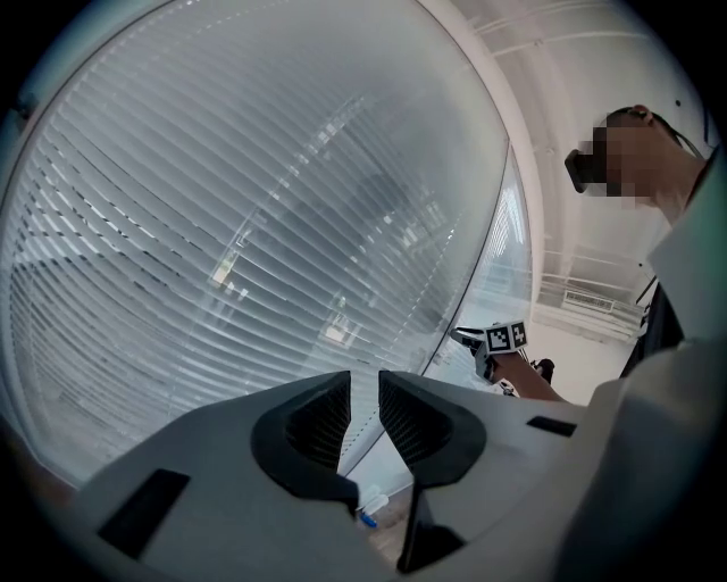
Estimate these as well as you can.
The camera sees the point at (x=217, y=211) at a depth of 166 millimeters.
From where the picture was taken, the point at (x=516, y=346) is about 273 millimeters away.
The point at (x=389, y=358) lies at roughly 382 millimeters from the camera.
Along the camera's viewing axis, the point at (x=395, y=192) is 293 millimeters out.
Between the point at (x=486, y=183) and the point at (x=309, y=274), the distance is 669 millimeters.
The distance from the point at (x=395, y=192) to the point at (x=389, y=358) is 355 millimeters.
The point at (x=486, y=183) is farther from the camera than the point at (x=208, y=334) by 284 millimeters.
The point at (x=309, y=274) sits 249 millimeters from the camera.
